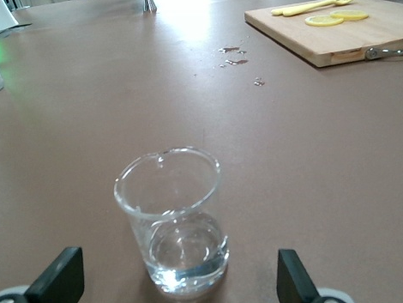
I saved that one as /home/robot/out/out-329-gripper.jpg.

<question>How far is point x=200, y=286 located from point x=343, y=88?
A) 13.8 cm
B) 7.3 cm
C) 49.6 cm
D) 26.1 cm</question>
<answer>D</answer>
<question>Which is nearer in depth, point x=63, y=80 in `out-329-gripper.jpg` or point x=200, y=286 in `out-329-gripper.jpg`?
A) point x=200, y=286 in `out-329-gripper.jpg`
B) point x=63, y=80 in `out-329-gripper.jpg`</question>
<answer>A</answer>
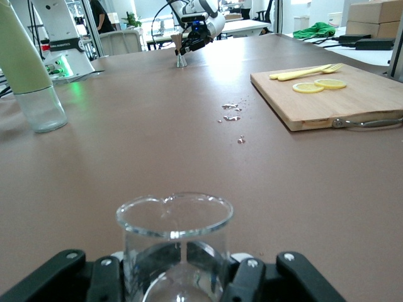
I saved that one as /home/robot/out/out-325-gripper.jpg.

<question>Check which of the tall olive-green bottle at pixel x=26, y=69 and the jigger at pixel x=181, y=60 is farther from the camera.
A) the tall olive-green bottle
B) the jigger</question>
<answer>B</answer>
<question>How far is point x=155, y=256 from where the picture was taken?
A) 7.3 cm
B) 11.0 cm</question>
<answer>B</answer>
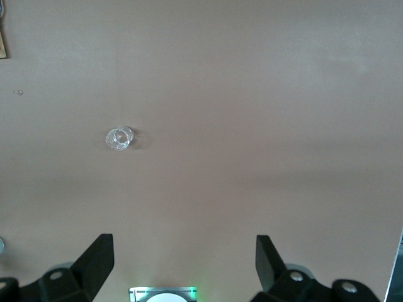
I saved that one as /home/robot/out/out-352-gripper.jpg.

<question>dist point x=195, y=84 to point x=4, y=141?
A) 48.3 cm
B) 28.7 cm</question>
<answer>A</answer>
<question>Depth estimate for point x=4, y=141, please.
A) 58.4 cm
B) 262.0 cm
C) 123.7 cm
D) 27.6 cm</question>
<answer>A</answer>
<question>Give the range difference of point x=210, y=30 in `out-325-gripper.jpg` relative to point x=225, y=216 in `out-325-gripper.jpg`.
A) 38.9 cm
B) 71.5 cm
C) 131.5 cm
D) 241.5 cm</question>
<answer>B</answer>
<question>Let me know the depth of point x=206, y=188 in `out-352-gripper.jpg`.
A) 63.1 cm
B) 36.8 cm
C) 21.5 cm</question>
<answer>A</answer>
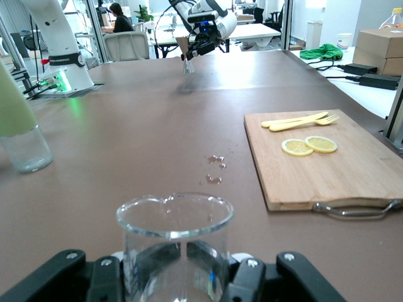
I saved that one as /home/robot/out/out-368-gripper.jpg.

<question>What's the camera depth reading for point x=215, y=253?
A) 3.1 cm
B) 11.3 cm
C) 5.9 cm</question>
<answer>B</answer>
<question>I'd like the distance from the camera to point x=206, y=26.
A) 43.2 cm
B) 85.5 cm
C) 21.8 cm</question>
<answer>B</answer>
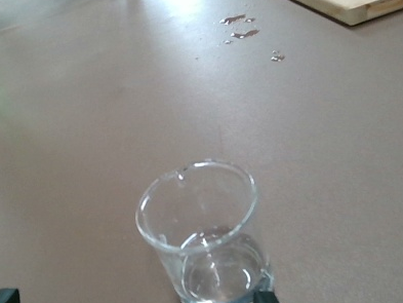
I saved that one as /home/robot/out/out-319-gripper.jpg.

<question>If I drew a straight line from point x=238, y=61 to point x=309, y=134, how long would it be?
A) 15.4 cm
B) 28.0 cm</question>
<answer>A</answer>
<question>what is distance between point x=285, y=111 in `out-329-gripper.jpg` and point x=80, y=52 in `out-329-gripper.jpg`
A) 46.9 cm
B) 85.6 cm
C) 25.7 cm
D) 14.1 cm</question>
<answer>A</answer>
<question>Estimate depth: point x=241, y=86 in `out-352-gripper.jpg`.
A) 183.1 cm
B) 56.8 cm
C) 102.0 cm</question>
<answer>B</answer>
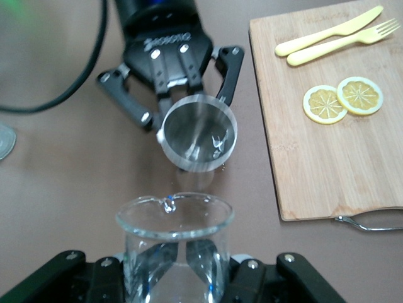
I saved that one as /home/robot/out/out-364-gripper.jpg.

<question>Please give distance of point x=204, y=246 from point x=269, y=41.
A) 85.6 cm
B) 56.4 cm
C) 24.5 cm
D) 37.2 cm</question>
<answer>D</answer>
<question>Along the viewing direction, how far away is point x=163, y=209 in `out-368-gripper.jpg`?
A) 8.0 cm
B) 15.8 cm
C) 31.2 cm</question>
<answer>B</answer>
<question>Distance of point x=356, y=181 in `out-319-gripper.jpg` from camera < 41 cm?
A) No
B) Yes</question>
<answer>B</answer>
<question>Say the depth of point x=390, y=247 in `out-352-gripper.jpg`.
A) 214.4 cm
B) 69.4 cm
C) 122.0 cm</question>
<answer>B</answer>
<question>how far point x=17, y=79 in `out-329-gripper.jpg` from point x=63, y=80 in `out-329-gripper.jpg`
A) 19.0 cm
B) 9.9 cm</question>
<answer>B</answer>
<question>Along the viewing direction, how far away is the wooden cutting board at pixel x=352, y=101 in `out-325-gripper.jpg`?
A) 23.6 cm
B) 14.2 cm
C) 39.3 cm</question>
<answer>C</answer>
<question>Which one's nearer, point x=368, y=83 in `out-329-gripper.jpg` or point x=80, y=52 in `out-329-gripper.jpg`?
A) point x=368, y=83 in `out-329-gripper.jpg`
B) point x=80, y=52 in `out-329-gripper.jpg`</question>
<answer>A</answer>
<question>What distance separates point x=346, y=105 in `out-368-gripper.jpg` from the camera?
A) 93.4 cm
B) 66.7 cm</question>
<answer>B</answer>
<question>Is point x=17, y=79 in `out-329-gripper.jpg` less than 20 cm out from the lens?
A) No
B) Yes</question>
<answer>A</answer>
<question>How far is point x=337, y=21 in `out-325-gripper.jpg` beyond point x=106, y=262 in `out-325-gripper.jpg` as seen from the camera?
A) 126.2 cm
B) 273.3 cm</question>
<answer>A</answer>
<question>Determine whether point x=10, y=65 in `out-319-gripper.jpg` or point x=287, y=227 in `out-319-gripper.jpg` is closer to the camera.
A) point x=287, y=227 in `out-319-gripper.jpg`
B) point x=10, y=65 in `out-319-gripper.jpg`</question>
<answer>A</answer>
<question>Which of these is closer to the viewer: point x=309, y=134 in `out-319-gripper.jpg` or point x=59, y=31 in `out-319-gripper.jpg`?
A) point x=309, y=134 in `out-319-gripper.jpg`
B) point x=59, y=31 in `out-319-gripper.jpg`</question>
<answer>A</answer>
